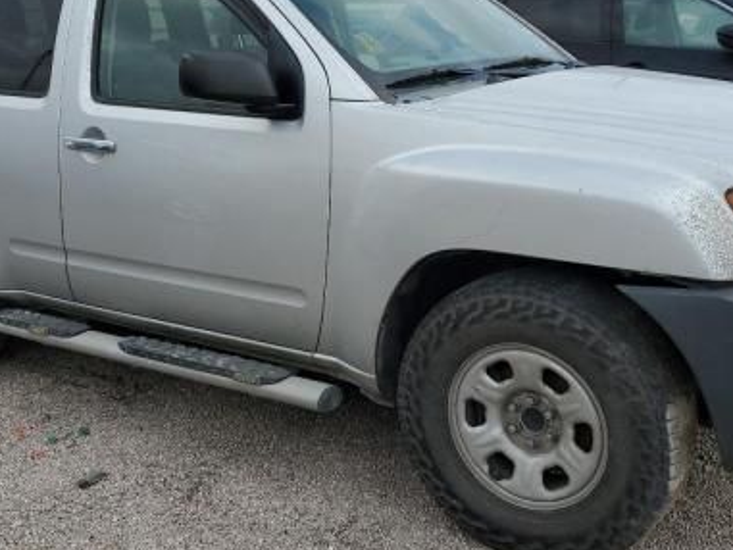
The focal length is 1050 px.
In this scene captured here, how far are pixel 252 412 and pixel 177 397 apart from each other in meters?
0.38

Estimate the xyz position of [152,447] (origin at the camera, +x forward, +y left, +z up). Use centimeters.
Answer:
(394, 80, -64)

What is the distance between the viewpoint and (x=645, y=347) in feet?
9.14

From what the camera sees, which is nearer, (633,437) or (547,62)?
(633,437)

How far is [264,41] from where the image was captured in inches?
134

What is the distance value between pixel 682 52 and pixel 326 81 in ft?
14.9

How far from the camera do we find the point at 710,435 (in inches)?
152

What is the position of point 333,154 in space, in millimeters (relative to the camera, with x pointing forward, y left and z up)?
(3203, 100, 368)

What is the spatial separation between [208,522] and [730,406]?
165 cm

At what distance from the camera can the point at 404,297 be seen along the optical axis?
10.6 feet

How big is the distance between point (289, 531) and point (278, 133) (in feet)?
4.10

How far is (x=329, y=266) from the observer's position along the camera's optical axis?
3282 mm

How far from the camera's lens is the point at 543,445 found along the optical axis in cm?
298

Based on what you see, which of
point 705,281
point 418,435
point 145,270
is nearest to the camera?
point 705,281

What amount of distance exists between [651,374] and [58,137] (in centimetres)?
233

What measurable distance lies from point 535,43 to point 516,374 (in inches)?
67.5

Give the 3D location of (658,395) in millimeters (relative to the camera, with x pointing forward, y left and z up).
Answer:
(2749, -761, -312)

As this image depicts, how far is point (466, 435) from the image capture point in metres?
3.08

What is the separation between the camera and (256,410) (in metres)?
4.25

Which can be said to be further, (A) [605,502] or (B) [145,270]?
(B) [145,270]

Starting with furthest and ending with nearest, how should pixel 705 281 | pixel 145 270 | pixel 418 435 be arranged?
1. pixel 145 270
2. pixel 418 435
3. pixel 705 281

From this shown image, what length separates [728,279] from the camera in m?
2.61

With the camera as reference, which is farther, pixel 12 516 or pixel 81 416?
pixel 81 416
